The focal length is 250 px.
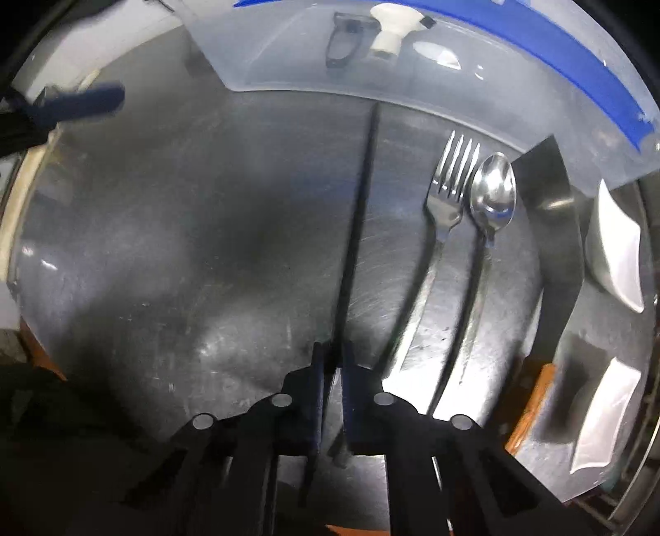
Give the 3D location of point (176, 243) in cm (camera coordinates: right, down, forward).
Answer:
(-9.7, -2.4, 14.0)

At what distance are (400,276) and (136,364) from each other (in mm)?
180

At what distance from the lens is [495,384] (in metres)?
0.120

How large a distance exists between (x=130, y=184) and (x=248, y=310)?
0.158 metres

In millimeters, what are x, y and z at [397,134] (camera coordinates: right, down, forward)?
(45, -97, 144)

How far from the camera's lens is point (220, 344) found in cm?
13.0

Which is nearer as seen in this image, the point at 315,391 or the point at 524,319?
the point at 315,391

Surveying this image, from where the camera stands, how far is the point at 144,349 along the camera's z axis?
132mm

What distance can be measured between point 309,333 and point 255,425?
0.222ft

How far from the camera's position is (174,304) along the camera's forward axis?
135 mm

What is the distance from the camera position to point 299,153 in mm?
145

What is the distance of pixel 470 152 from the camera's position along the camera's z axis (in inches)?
5.43

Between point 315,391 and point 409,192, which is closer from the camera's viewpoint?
point 315,391

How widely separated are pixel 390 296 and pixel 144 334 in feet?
0.513

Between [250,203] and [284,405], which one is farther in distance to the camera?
[250,203]

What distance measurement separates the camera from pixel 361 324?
0.128m

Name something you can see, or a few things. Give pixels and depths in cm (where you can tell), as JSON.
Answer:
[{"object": "black chopstick", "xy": [359, 230], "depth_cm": 13.6}, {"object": "spoon", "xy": [493, 193]}, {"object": "fork", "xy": [449, 185], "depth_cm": 13.5}]

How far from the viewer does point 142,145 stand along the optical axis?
15.9 centimetres
